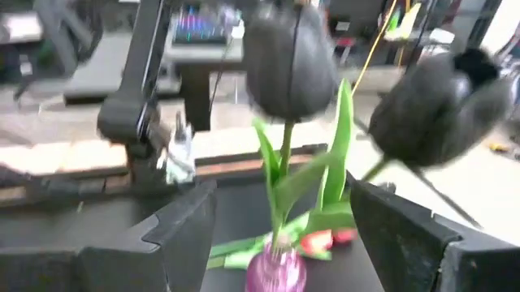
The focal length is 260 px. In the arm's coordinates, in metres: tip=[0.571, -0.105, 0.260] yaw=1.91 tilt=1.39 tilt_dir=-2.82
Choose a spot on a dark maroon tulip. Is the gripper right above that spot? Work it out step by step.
Dark maroon tulip: at (288, 60)
Going straight down, the gripper lands: below the image
Error right in the image ≈ -0.001 m
Error up in the image ≈ 0.060 m
Image right, in the arm's axes = (cos(yaw), sin(yaw)) = (cos(1.91), sin(1.91)) = (-0.333, 0.943)
Image up, in the arm's axes = (-sin(yaw), cos(yaw)) = (-0.943, -0.333)
Move = error right × image right + error up × image up = -0.001 × (-0.333, 0.943) + 0.060 × (-0.943, -0.333) = (-0.056, -0.021) m
New position = tip + move = (0.571, -0.105) + (-0.056, -0.021) = (0.515, -0.126) m
Distance to move = √((-0.056)² + (-0.021)²) = 0.060 m
Lined up (within 0.02 m)? 0.060 ≥ 0.02, so no
